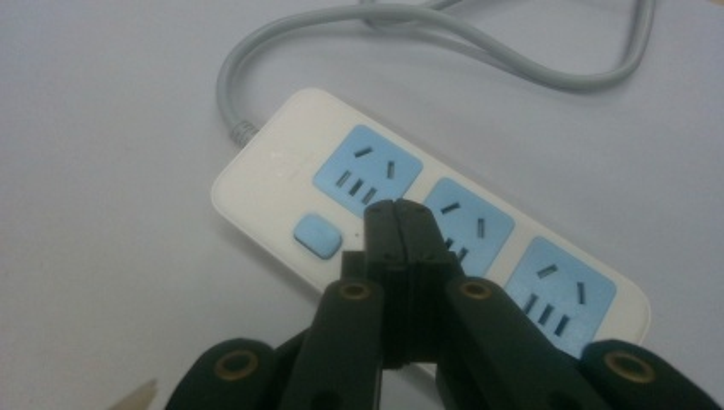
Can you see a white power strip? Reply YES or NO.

YES

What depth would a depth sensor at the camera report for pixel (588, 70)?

0.201 m

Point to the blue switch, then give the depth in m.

(316, 234), 0.143 m

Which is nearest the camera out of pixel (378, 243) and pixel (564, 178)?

pixel (378, 243)

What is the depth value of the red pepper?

I don't see the red pepper anywhere in the frame.

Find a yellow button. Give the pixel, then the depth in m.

I'd need a view that shows the yellow button, and this one doesn't.

